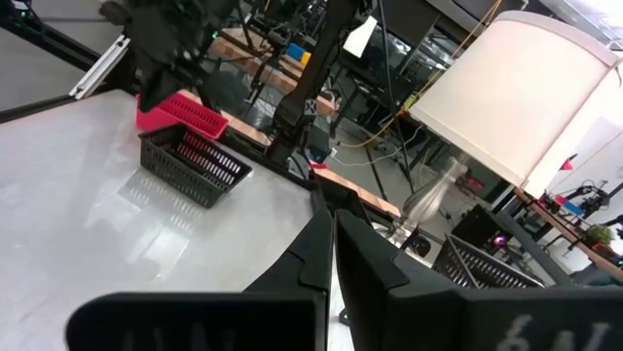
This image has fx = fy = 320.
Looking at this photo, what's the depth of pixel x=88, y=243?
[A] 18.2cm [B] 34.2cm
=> [B] 34.2cm
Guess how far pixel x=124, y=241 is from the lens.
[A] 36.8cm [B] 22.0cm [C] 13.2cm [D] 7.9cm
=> [A] 36.8cm
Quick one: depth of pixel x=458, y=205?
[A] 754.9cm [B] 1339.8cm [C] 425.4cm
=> [C] 425.4cm
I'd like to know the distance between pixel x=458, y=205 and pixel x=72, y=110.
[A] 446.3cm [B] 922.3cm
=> [A] 446.3cm
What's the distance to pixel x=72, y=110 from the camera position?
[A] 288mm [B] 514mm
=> [B] 514mm
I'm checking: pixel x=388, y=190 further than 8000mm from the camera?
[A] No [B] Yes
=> [A] No
